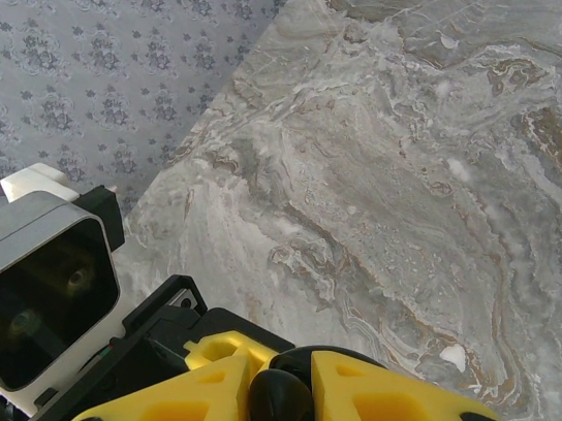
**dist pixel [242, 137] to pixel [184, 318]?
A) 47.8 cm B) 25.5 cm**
A

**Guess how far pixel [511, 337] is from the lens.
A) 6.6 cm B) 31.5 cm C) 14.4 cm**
B

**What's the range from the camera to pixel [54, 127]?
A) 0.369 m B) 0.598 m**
B

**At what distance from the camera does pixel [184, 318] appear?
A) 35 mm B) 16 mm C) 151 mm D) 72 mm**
C

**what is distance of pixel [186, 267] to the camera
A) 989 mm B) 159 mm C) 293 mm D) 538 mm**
D

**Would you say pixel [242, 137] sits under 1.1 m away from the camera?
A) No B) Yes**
B

